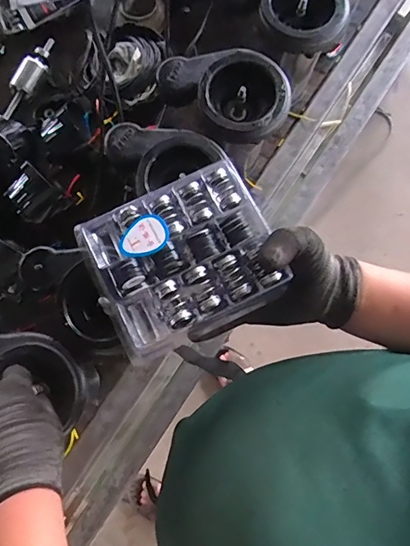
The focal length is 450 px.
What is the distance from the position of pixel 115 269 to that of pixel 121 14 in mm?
554

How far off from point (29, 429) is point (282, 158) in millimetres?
560

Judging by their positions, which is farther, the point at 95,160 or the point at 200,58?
the point at 95,160

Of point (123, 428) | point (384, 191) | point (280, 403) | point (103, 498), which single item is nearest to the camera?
point (280, 403)

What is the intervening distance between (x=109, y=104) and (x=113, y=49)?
5.44 inches

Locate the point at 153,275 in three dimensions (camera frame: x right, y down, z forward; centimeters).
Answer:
(-4.7, 0.2, 40.7)

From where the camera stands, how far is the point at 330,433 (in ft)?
1.057

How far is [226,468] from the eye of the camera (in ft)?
1.141

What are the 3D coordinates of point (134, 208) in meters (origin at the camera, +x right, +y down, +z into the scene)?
(-0.066, -0.061, 0.421)

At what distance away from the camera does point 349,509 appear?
277 mm

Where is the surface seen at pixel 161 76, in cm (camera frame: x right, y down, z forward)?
(-5.7, -25.5, 57.7)

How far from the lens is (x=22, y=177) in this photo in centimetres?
63.8

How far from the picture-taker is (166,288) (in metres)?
0.407

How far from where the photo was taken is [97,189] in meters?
0.675

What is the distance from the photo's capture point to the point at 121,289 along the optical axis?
1.340 feet

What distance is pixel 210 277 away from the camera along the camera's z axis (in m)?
0.414

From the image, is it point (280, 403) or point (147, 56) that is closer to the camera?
point (280, 403)

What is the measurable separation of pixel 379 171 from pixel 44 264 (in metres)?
1.404

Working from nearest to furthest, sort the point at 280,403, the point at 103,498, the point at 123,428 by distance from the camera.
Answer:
1. the point at 280,403
2. the point at 103,498
3. the point at 123,428

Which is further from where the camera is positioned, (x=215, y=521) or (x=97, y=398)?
(x=97, y=398)

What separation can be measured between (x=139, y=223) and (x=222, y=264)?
0.274 feet

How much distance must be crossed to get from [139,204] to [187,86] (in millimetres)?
235

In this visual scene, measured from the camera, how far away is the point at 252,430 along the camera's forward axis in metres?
0.363
